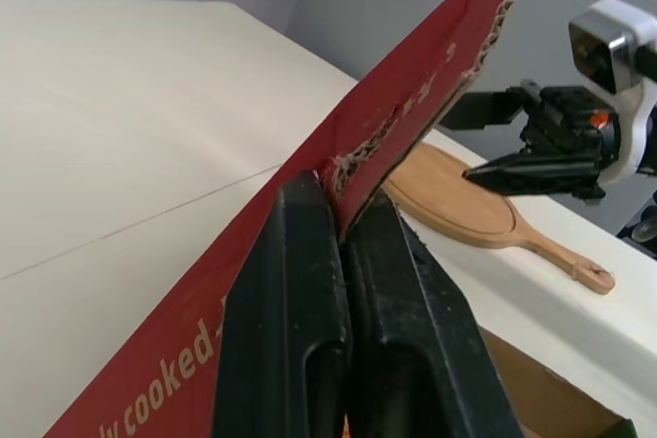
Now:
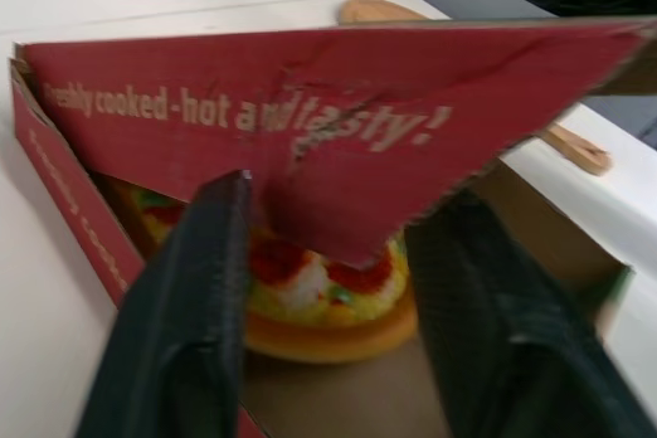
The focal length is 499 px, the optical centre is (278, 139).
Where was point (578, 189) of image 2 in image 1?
[591, 314]
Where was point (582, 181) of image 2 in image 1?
[593, 305]
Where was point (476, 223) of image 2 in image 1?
on the gripper
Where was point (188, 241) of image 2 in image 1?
on the gripper
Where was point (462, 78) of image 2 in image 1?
on the gripper
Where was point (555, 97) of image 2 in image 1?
on the gripper
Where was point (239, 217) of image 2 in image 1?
on the gripper
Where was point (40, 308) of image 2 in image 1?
out of view
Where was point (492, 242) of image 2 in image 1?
on the gripper
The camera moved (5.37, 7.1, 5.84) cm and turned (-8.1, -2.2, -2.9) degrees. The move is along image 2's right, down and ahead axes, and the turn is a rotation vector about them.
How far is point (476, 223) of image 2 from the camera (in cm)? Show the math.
Same point in image 1: it moves with the camera, so can't triangulate
Depth by eye ≈ 7.3 cm
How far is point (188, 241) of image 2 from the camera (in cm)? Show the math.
Same point in image 1: it moves with the camera, so can't triangulate
Depth by eye ≈ 7.4 cm
